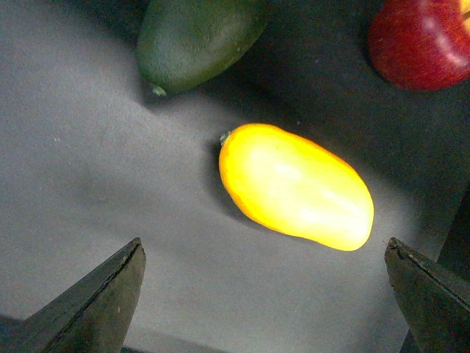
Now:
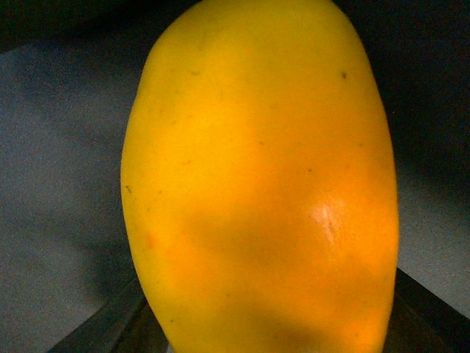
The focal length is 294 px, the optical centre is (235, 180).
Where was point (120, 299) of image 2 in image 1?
on the gripper
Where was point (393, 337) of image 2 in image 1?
on the gripper
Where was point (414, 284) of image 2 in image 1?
on the gripper
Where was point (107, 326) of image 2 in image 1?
on the gripper
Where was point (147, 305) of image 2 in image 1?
on the gripper
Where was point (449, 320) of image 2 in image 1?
on the gripper
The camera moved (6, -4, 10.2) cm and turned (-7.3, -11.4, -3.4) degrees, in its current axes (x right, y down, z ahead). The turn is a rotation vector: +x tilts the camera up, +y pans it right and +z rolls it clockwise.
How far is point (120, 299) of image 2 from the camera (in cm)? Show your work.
In image 1: it moves with the camera, so can't triangulate
Estimated depth ~ 7.0 cm
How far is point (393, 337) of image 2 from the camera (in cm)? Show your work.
In image 1: it moves with the camera, so can't triangulate
Estimated depth ~ 7.5 cm
